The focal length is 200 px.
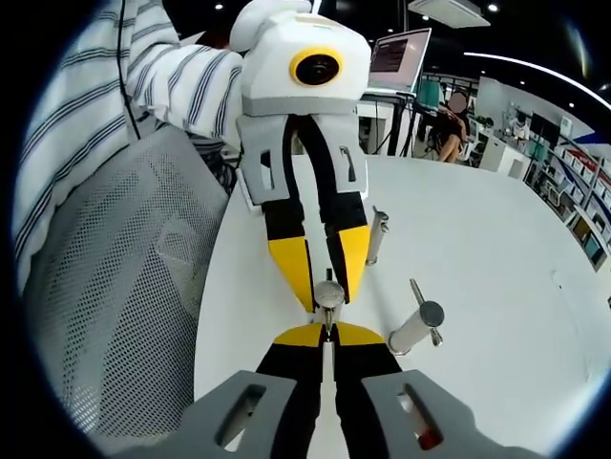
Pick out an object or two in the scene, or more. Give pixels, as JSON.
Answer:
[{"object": "grey mesh chair", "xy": [125, 277]}, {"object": "thin cotter pin", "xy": [326, 320]}]

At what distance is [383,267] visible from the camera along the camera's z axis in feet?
0.715

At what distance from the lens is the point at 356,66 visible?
0.080 m

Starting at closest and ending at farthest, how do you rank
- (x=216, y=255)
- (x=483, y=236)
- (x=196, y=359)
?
(x=196, y=359) → (x=216, y=255) → (x=483, y=236)

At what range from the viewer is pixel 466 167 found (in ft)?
1.677

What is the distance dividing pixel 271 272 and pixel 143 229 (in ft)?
0.513

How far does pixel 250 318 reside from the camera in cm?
16.8

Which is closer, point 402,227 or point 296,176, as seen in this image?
point 402,227

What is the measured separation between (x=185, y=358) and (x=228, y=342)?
0.070m

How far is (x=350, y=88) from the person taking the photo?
97mm

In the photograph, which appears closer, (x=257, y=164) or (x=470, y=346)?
(x=257, y=164)

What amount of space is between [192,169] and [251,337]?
0.806 ft

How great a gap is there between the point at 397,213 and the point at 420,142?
8.572 ft

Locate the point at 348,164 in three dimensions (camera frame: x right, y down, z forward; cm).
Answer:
(2.0, -4.6, 12.6)

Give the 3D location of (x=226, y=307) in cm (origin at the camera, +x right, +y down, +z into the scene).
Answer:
(-8.9, 7.0, 17.4)

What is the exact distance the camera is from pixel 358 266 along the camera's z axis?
4.79 inches

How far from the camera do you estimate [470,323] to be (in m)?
0.158

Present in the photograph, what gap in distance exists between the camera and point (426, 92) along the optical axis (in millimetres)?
1231
